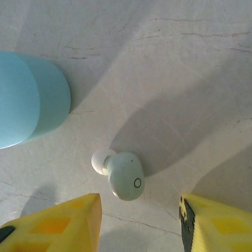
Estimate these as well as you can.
Which is closer to where the photo was taken from, point (117, 228) or point (182, 142)? Point (182, 142)
Which is closer to where the photo was taken from, point (215, 141) or point (14, 149)? Point (215, 141)
distance from camera to the pale marbled bench near (208, 79)? About 7.8 cm
